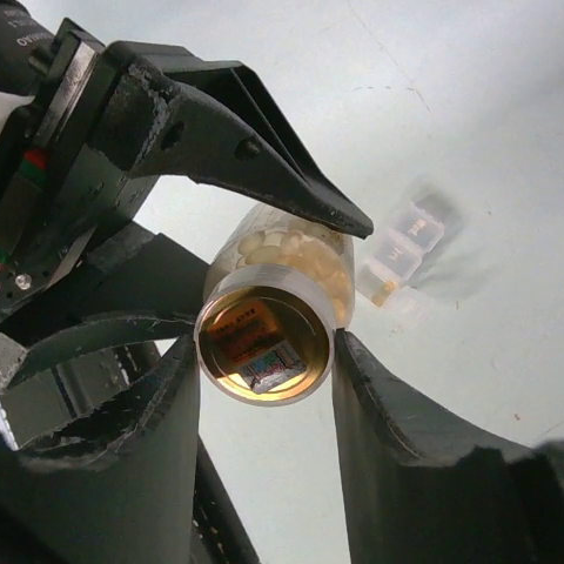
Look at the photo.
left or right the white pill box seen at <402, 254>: right
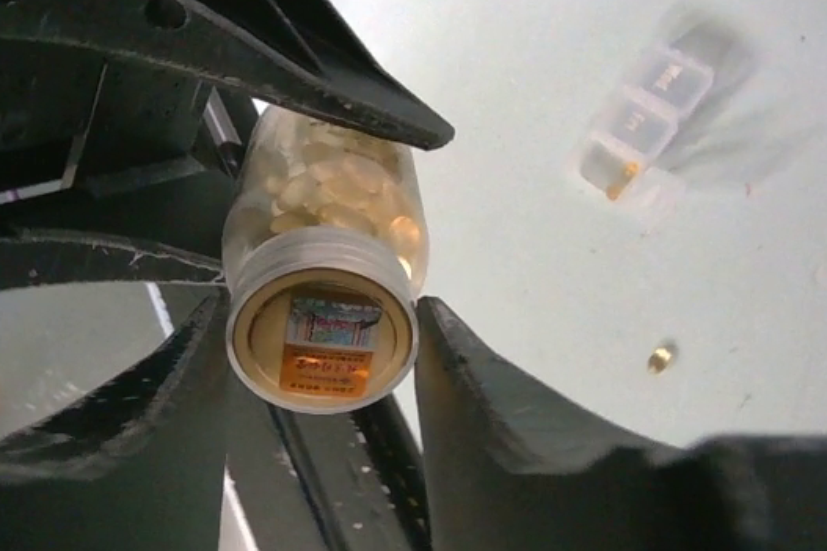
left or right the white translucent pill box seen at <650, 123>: right
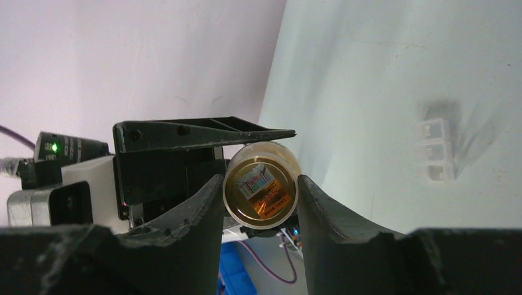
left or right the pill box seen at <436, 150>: right
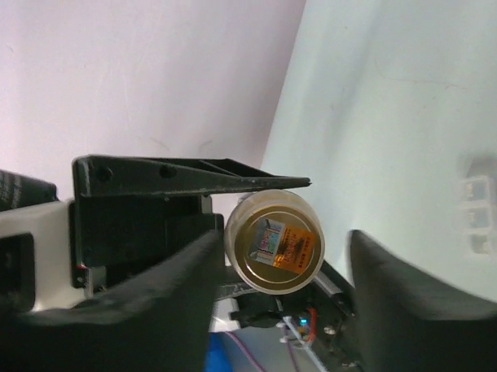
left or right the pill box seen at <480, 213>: right
